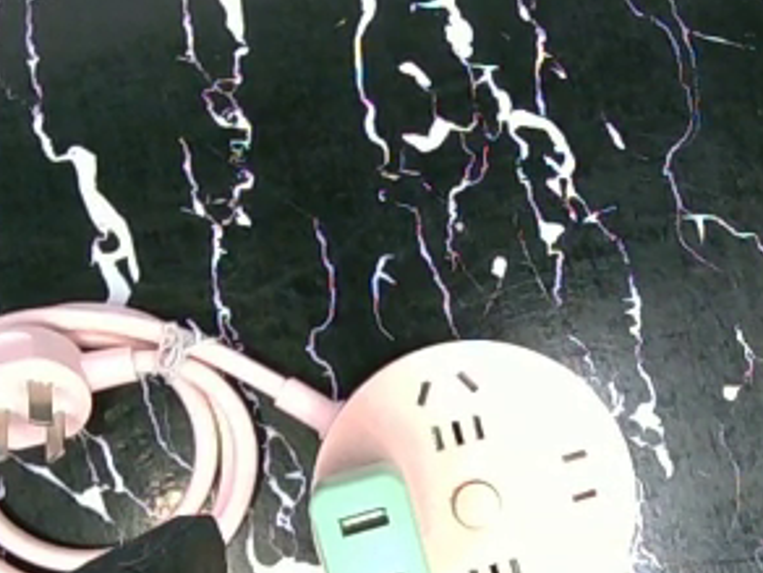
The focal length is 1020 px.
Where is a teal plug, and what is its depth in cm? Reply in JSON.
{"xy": [364, 529], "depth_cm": 26.2}
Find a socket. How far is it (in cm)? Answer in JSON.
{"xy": [505, 446], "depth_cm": 31.2}
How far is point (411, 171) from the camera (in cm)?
33.4
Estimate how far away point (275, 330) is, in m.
0.329
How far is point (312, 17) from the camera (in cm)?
32.8
